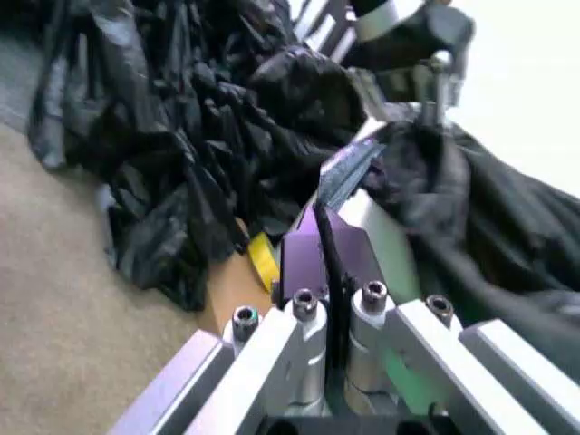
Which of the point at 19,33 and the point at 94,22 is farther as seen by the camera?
the point at 19,33

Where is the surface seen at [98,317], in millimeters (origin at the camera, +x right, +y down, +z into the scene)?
(-288, 113, 449)

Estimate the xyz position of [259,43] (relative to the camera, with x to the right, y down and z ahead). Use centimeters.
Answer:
(-6.8, -34.5, 76.6)

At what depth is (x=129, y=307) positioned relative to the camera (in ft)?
1.619

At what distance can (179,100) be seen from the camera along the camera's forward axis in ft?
2.474

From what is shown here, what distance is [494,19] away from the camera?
548mm

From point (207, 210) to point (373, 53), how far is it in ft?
1.711

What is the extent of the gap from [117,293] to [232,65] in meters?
0.523

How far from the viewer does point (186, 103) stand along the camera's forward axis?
75.6 centimetres

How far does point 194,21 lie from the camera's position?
0.767m

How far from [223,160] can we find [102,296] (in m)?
0.367

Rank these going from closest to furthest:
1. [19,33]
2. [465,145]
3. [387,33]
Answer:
1. [387,33]
2. [465,145]
3. [19,33]

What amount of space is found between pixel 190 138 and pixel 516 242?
27.44 inches

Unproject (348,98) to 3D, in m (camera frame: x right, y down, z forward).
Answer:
(0.164, -0.237, 0.768)

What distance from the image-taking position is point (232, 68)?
795 millimetres

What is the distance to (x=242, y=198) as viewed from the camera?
0.768 m

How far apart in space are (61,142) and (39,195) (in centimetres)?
7.6

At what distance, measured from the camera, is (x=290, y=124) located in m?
0.731

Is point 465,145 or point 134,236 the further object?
point 134,236

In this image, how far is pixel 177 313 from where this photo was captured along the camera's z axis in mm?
559

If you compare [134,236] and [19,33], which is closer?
[134,236]

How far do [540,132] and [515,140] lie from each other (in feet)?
0.100

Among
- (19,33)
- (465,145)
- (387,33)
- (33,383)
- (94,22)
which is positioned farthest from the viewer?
(19,33)
